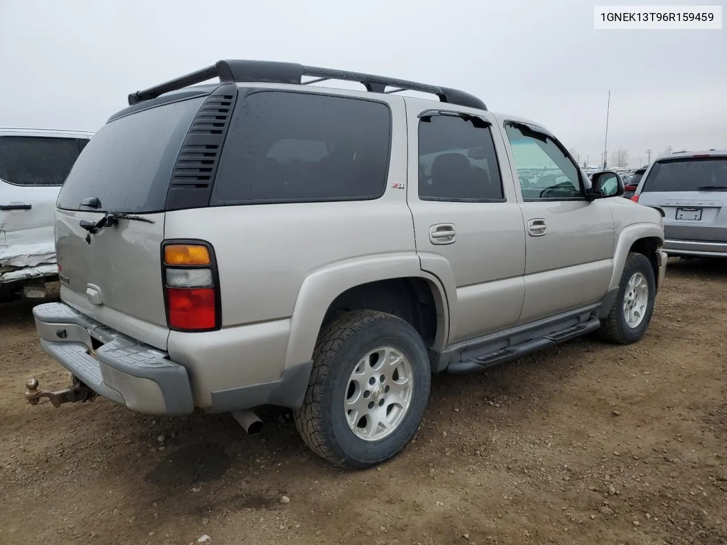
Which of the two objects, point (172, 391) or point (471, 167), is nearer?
point (172, 391)

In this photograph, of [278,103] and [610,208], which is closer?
[278,103]

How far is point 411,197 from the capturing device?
286cm

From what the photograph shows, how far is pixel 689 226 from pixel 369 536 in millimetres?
6929

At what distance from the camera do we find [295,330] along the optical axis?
2.34 m

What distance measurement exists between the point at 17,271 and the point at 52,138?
57.8 inches

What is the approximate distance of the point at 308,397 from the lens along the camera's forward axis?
2.52m

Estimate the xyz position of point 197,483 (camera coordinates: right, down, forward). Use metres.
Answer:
(-0.84, 1.06, 2.68)

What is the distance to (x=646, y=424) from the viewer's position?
3.26m

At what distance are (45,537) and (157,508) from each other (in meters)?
0.46

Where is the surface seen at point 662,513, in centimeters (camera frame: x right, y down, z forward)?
(136, 109, 241)

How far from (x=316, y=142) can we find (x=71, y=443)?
2.26 metres

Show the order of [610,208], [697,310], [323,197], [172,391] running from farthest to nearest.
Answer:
[697,310]
[610,208]
[323,197]
[172,391]

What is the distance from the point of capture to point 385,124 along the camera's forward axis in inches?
113

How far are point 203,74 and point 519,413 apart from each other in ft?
9.00

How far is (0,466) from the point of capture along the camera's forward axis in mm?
2871

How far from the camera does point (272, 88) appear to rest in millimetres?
2455

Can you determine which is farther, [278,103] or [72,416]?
[72,416]

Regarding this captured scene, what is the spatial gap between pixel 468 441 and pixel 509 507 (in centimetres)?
63

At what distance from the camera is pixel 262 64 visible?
98.6 inches

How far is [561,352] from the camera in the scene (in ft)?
15.1

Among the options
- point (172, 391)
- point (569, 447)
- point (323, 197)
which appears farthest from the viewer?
point (569, 447)

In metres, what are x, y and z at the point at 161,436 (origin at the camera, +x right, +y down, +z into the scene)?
(-1.19, 0.97, 3.15)
